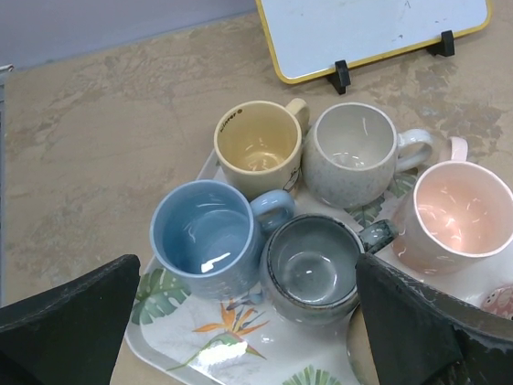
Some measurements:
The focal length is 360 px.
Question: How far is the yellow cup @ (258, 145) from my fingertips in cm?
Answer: 25.0 cm

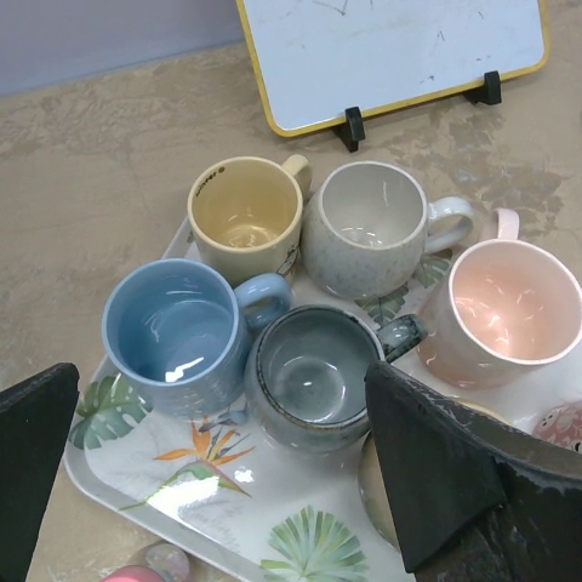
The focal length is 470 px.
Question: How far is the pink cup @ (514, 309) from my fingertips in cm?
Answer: 28.8 cm

